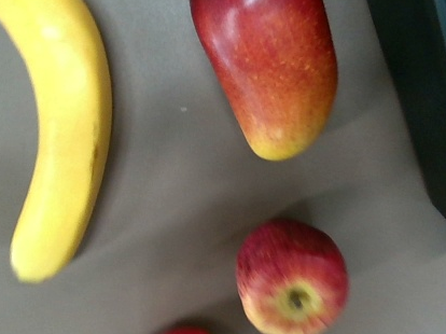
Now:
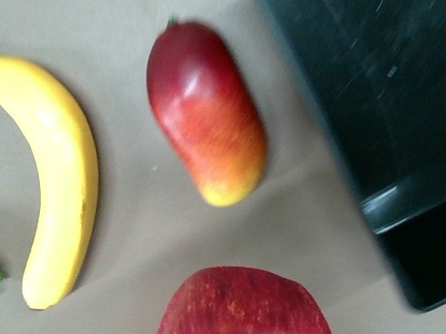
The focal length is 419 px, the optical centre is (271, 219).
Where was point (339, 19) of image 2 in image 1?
out of view
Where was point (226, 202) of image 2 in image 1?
[282, 154]
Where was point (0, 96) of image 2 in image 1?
out of view
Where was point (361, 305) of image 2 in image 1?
[410, 288]
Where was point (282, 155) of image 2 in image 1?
[343, 103]
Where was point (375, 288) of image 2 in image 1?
[428, 269]
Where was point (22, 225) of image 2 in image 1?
[9, 175]
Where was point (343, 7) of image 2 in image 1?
out of view
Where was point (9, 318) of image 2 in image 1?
out of view
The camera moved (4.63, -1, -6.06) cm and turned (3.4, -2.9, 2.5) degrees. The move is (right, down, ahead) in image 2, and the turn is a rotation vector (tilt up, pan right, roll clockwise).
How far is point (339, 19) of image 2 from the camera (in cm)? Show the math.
In image 1: out of view, so can't triangulate
Depth by eye ≈ 29.0 cm
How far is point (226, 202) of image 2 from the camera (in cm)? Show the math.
In image 1: (282, 154)
Lens distortion: small
With the camera's turn undone = (282, 154) rotated by (-3.4, 2.9, -2.5) degrees = (301, 178)
Shift in x = 301 - 226 = 75 px
Pixels from centre = 301 - 271 = 30 px
Depth = (focal length · move right - pixels from centre · move ahead) / shift = (419 · 4.63 - 30 · (-6.06)) / 75 = (1939.97 - (-181.8)) / 75 = 2121.77 / 75 = 28.3 cm
